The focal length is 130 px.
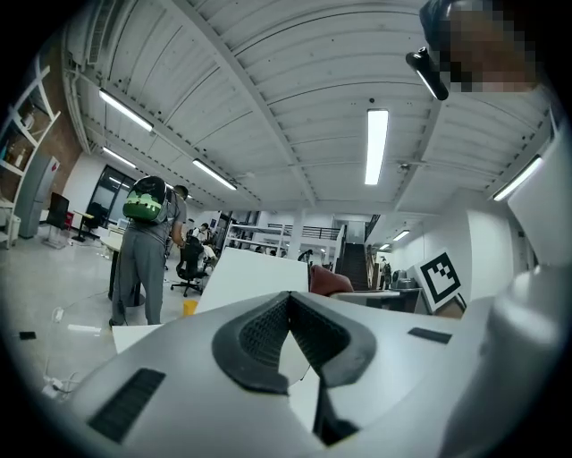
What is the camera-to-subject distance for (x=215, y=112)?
152.6cm

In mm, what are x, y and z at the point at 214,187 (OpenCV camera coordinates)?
(-2286, -1261, 3932)

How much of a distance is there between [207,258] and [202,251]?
0.222 meters

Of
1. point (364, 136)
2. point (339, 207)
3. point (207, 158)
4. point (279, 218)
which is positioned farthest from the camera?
point (279, 218)

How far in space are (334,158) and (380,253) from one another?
3969 millimetres

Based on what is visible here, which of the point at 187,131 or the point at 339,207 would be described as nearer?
the point at 187,131

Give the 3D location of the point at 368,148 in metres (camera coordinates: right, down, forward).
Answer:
(0.934, -0.885, 1.266)

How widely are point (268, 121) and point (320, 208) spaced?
8.167ft

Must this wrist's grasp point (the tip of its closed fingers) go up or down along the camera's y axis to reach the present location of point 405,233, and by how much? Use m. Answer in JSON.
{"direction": "down", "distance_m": 0.160}

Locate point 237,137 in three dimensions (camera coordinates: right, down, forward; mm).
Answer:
(-851, -1553, 2011)

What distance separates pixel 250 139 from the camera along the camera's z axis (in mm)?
2030

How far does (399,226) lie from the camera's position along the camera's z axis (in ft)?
11.558

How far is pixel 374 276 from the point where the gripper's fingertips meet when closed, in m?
4.950

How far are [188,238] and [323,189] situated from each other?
121.84 inches

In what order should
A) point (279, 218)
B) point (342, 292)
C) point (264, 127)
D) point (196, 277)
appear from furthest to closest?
point (279, 218)
point (196, 277)
point (264, 127)
point (342, 292)

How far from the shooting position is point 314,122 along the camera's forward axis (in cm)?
154.4

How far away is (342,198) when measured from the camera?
3195 millimetres

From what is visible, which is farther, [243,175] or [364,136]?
[243,175]

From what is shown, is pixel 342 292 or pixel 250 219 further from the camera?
pixel 250 219

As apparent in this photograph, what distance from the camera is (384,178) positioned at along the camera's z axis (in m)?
2.108

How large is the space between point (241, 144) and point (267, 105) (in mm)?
973

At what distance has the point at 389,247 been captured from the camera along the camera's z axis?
404.6 cm

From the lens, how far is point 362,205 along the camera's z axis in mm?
3033

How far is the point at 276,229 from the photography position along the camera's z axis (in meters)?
3.286

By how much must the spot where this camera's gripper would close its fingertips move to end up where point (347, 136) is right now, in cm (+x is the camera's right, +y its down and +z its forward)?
(85.1, -133.1, 149.0)

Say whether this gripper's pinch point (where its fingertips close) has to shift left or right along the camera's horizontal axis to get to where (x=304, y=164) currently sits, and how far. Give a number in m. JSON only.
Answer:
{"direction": "right", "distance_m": 0.306}

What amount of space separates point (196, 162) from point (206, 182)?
5.310 ft
